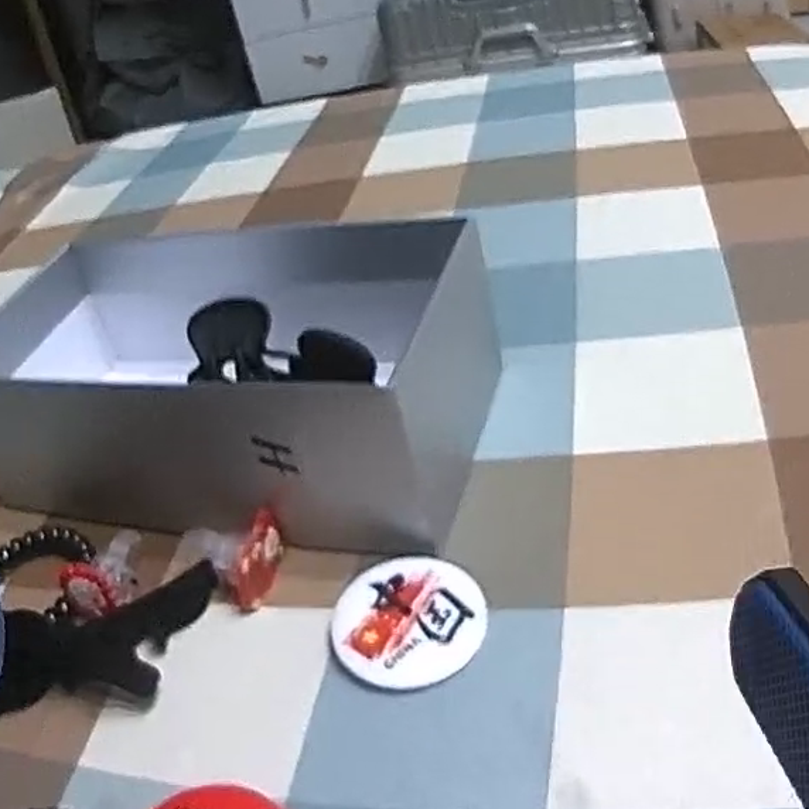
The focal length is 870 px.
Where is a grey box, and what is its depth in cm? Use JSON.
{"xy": [75, 406], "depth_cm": 26.7}
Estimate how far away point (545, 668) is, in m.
0.21
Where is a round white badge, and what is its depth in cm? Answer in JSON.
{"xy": [413, 617], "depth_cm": 22.6}
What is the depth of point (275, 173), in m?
0.56
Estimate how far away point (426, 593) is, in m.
0.23
